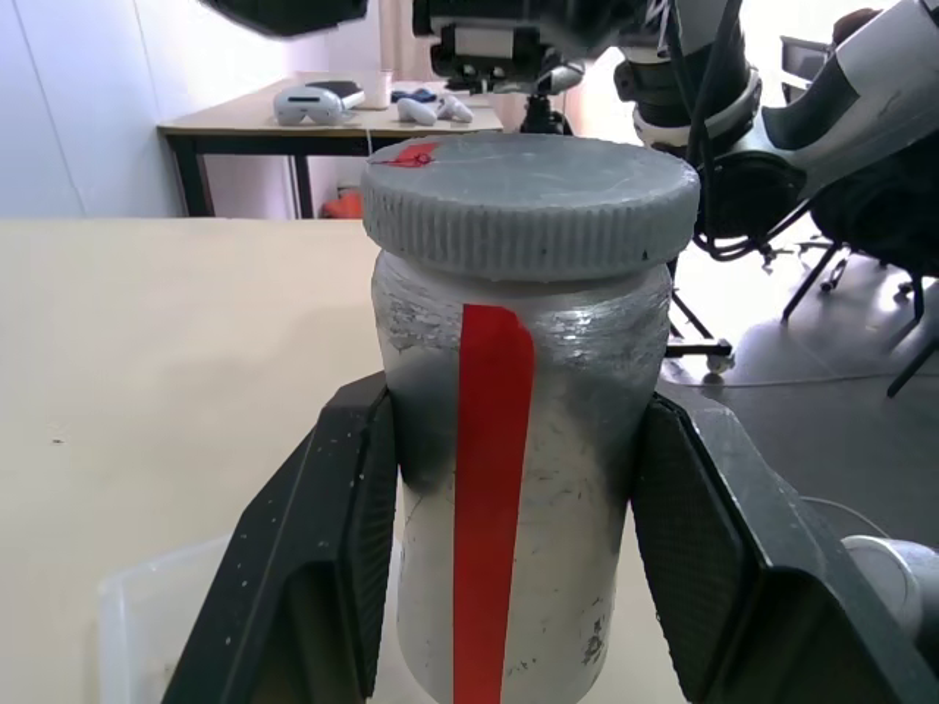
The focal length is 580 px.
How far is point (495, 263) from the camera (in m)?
0.065
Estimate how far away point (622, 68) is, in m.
0.349
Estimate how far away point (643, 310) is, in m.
0.072
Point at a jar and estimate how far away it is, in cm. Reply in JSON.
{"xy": [515, 484], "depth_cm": 7.8}
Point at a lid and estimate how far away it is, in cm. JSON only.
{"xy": [530, 197], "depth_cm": 6.6}
